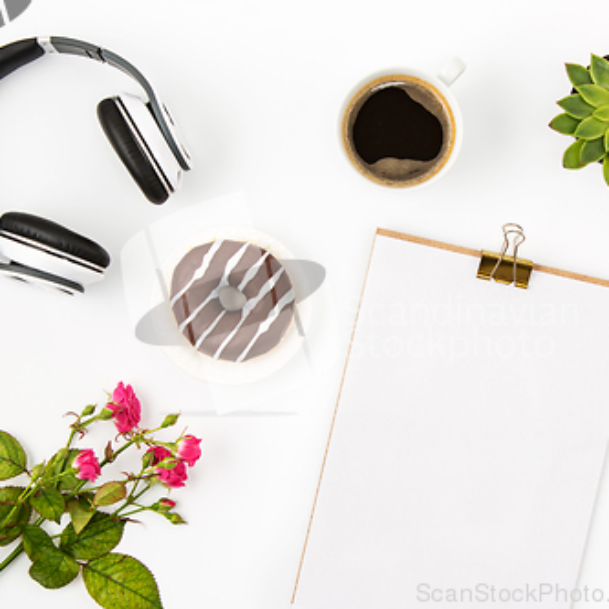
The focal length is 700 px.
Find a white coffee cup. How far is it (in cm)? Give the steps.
Location: (379, 141)
Edges: (357, 170), (463, 63)
Apparent span = √((463 - 357)² + (170 - 63)²) = 151 px
Physical span ≈ 11.6 cm
Depth = focal length × physical span / apparent span = 700 × 11.6 / 151 = 53.8 cm
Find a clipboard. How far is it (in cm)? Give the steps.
Location: (467, 430)
Edges: (390, 606), (522, 236)
Apparent span = √((522 - 390)² + (606 - 236)²) = 393 px
Physical span ≈ 31.3 cm
Depth = focal length × physical span / apparent span = 700 × 31.3 / 393 = 55.8 cm
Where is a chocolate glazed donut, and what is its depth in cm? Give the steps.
Location: (227, 320)
Edges: (180, 262), (282, 339)
Apparent span = √((282 - 180)² + (339 - 262)²) = 128 px
Physical span ≈ 10.0 cm
Depth = focal length × physical span / apparent span = 700 × 10.0 / 128 = 54.7 cm
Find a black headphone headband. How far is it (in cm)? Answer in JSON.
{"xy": [8, 66], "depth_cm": 54.4}
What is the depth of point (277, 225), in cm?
56.5
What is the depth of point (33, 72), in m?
0.566
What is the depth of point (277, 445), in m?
0.560
